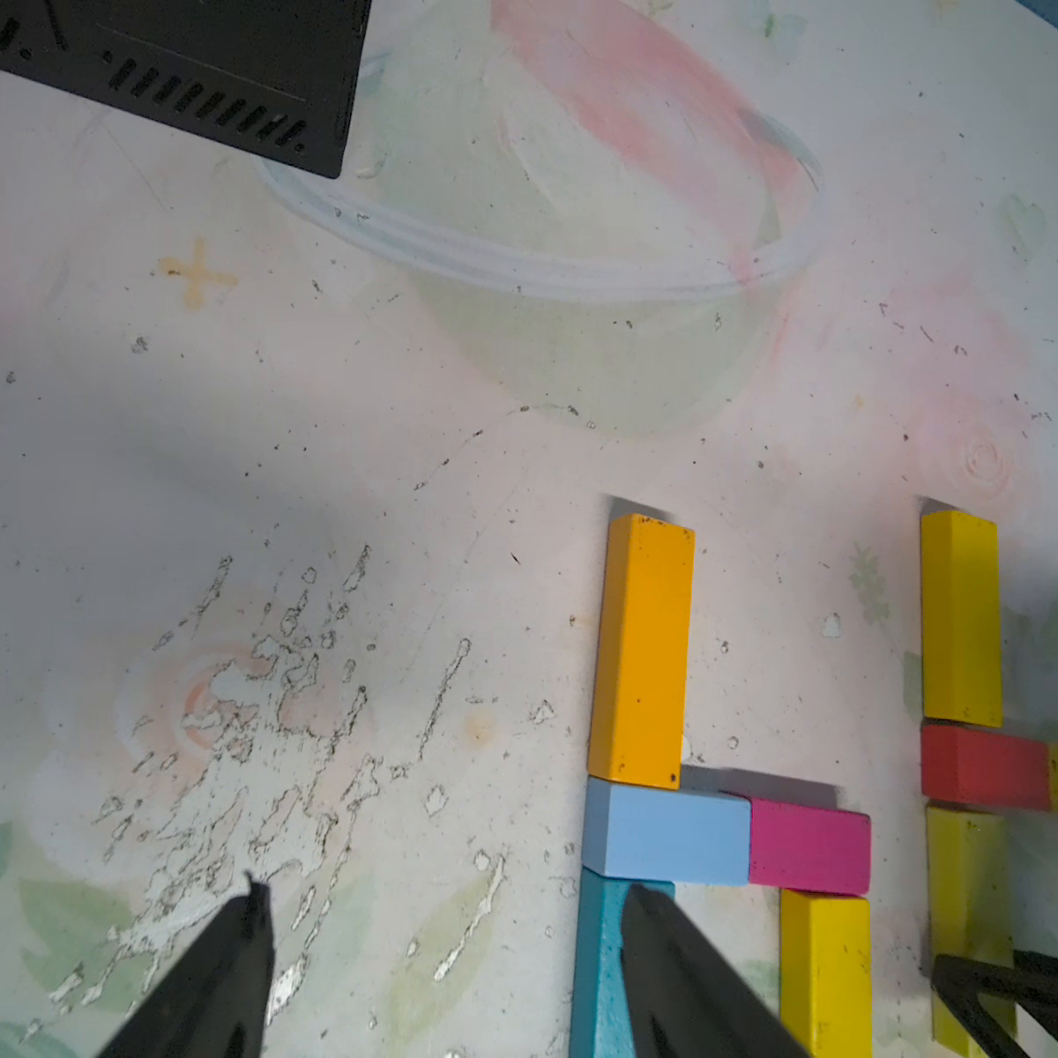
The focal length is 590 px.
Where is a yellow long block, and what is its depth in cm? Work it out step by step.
Pixel: (637, 674)
Edge pixels: (599, 647), (686, 654)
Size in pixels = √((686 - 599)² + (654 - 647)²) = 87 px
Physical size ≈ 3.1 cm
Distance from the camera = focal length × physical size / size in pixels = 590 × 3.1 / 87 = 21.0 cm
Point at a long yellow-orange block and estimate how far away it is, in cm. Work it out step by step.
Pixel: (961, 541)
Edge pixels: (959, 511), (962, 721)
Size in pixels = √((962 - 959)² + (721 - 511)²) = 210 px
Physical size ≈ 8.8 cm
Distance from the camera = focal length × physical size / size in pixels = 590 × 8.8 / 210 = 24.7 cm
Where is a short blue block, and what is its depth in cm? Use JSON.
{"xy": [679, 835], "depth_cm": 20.6}
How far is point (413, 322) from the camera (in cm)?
21.6
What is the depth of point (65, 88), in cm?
18.7
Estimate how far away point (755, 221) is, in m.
0.275
